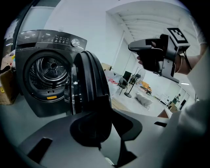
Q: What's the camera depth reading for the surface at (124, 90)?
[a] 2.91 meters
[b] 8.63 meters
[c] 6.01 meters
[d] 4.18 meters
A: [a]
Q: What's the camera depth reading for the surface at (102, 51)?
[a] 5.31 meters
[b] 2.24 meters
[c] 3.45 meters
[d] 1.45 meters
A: [d]
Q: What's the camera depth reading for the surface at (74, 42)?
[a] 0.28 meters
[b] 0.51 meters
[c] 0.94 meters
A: [a]
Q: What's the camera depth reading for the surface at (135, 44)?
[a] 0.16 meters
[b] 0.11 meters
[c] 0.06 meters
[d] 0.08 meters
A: [b]
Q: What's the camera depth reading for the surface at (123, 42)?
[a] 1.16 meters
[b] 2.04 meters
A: [b]
